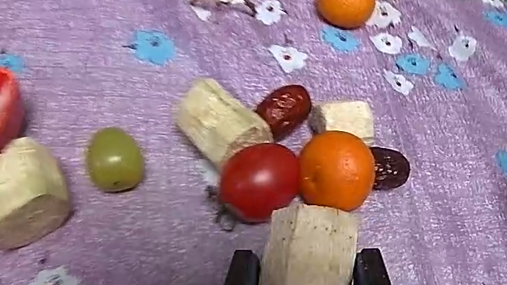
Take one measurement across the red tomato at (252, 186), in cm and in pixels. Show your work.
True size ≈ 3.2 cm
Endpoints: (230, 209), (289, 150)
Size in pixels = √((289 − 230)² + (209 − 150)²) = 83 px
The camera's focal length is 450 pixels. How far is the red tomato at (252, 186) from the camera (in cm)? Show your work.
Depth = focal length × true size ÷ size in pixels = 450 × 3.2 ÷ 83 = 17.3 cm
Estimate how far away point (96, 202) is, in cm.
16.7
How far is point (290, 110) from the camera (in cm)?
20.0
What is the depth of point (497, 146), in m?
0.25
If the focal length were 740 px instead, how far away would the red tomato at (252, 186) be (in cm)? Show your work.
Depth = focal length × true size ÷ size in pixels = 740 × 3.2 ÷ 83 = 28.5 cm
